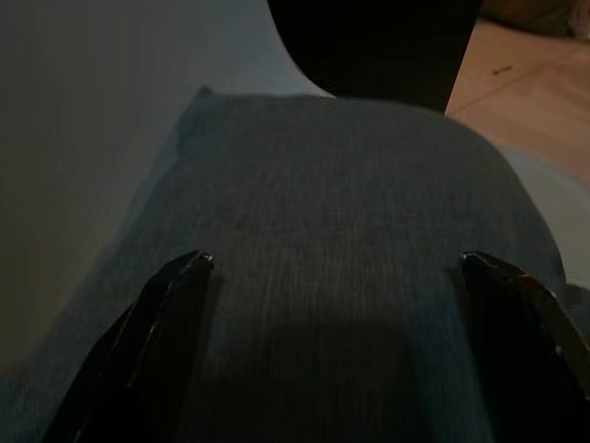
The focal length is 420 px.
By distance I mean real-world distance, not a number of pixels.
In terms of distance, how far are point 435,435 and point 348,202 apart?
7.6cm

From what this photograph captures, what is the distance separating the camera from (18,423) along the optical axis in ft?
0.314

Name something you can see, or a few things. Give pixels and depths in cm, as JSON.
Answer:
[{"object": "grey fabric", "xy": [333, 213], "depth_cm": 13.8}]

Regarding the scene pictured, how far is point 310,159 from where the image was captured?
17.1 cm

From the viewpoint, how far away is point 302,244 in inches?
5.01

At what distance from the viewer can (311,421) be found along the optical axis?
9.1 cm

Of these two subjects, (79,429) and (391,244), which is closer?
(79,429)

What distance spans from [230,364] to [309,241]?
4.4 centimetres

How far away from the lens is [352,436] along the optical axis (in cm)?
8.9

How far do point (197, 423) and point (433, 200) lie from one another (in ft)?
0.328

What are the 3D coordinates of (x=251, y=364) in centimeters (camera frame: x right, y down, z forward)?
(-1.1, 3.4, 10.0)

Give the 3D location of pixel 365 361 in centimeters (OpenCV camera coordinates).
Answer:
(1.7, 3.4, 10.0)

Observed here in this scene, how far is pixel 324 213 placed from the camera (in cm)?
13.8

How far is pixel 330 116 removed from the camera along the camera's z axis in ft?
0.658

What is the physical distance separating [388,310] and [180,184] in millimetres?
102

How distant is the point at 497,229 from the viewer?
135mm

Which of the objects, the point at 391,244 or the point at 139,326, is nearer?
the point at 139,326

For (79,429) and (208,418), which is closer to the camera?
(79,429)
